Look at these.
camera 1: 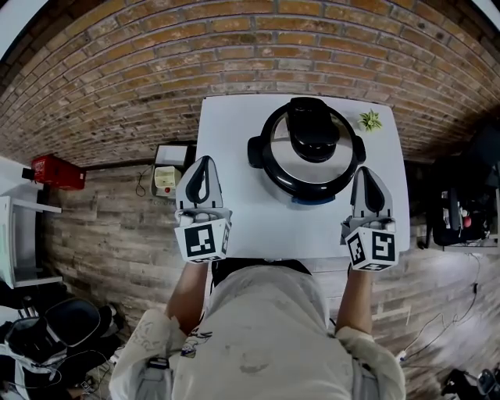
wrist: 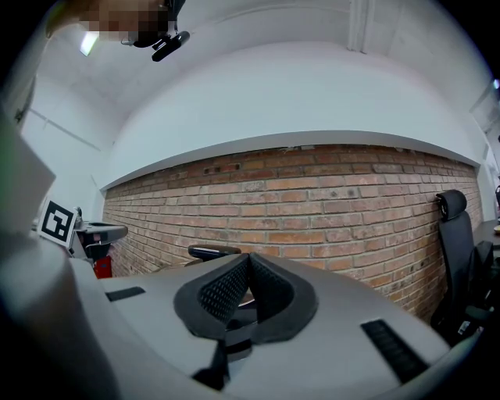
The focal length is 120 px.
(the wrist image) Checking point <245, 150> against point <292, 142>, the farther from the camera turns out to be point <245, 150>.
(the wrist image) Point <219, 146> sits 51.9 cm from the camera.
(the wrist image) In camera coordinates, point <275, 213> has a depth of 49.0 cm.
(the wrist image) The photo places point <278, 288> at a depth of 6.7 cm.
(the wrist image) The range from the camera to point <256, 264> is 9.2 cm.
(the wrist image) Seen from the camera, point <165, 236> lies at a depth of 62.7 cm.
